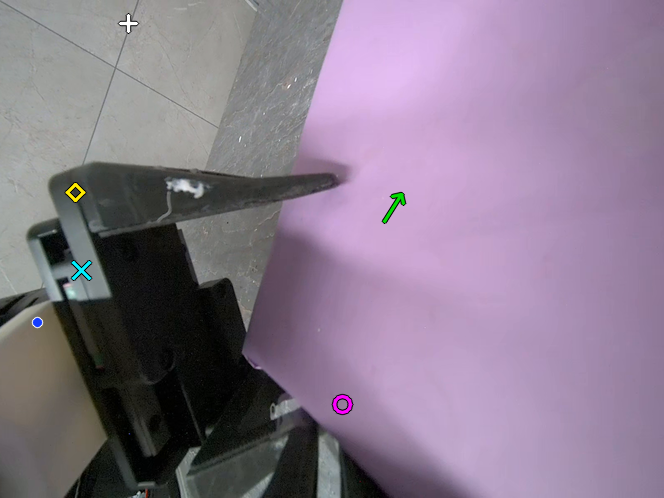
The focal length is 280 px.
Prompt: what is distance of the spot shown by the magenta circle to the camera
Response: Close to 3.0 in.

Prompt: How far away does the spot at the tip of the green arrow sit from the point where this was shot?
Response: 2.8 in, roughly.

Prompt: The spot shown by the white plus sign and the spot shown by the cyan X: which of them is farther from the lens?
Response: The spot shown by the white plus sign is further.

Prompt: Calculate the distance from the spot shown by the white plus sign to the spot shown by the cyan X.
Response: Best guess: 25.1 in.

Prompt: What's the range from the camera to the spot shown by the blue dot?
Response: It's 3.5 in away.

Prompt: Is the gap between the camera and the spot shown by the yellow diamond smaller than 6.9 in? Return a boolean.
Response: true

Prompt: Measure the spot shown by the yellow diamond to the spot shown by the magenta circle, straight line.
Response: Best guess: 3.8 in.

